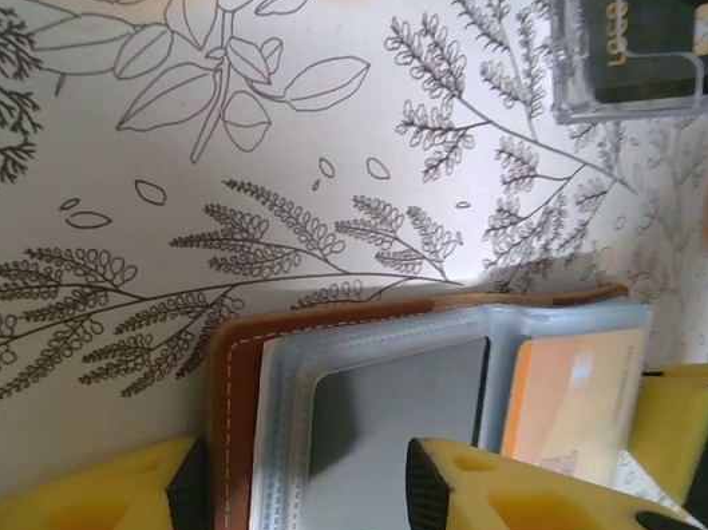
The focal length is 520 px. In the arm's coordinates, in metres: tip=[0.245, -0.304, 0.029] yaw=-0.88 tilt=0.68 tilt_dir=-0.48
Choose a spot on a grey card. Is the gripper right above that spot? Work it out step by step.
Grey card: at (396, 404)
Spot straight below the gripper: (296, 451)
Offset right in the picture ≈ 0.025 m
Offset up in the picture ≈ 0.003 m
Picture right, in the arm's axes = (cos(yaw), sin(yaw)) = (cos(-0.88), sin(-0.88)) = (0.637, -0.771)
Picture up, in the arm's axes = (-sin(yaw), cos(yaw)) = (0.771, 0.637)
Move = offset right * picture right + offset up * picture up = 0.025 * (0.637, -0.771) + 0.003 * (0.771, 0.637) = (0.018, -0.017) m
Target = tip + move = (0.245, -0.304) + (0.018, -0.017) = (0.263, -0.321) m
Length of the move = sqrt(0.018^2 + (-0.017)^2) = 0.025 m
Lined up (within 0.02 m)? 0.025 >= 0.02, so no
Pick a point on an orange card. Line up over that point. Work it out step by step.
Orange card: at (572, 398)
Spot straight below the gripper: (296, 451)
Offset right in the picture ≈ 0.086 m
Offset up in the picture ≈ -0.012 m, ignoring height (the point only appears above the landing spot because of the viewpoint)
Picture right, in the arm's axes = (cos(yaw), sin(yaw)) = (cos(-0.88), sin(-0.88)) = (0.637, -0.771)
Picture up, in the arm's axes = (-sin(yaw), cos(yaw)) = (0.771, 0.637)
Move = offset right * picture right + offset up * picture up = 0.086 * (0.637, -0.771) + (-0.012) * (0.771, 0.637) = (0.046, -0.074) m
Target = tip + move = (0.245, -0.304) + (0.046, -0.074) = (0.291, -0.378) m
Length of the move = sqrt(0.046^2 + (-0.074)^2) = 0.087 m
Lined up already (within 0.02 m)? 0.087 >= 0.02, so no
